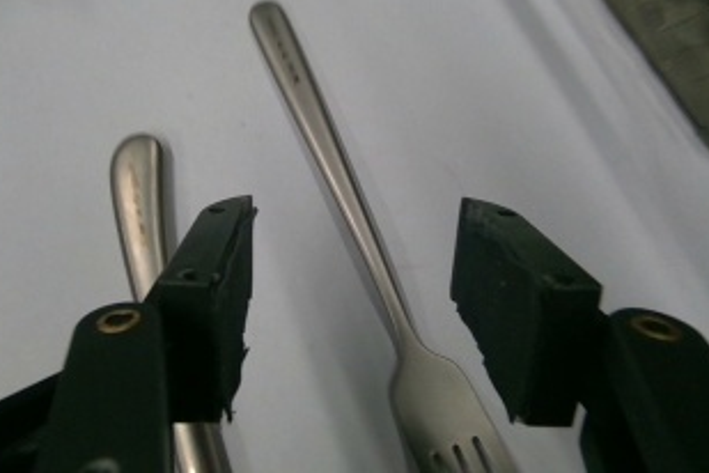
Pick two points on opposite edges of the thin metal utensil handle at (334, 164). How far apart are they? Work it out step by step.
Actual span ~ 13.0 cm
Opposite edges: (260, 3), (416, 341)
Span in the image = sqrt((416 - 260)**2 + (341 - 3)**2) = 372 px
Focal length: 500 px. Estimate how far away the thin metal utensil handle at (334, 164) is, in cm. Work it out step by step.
Distance from the camera = focal length * actual span / span in the image = 500 * 13.0 / 372 = 17.5 cm
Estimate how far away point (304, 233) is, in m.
0.158
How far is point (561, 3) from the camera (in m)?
0.178
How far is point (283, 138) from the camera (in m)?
0.169
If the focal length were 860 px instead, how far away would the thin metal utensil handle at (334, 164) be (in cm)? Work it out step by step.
Distance from the camera = focal length * actual span / span in the image = 860 * 13.0 / 372 = 30.1 cm
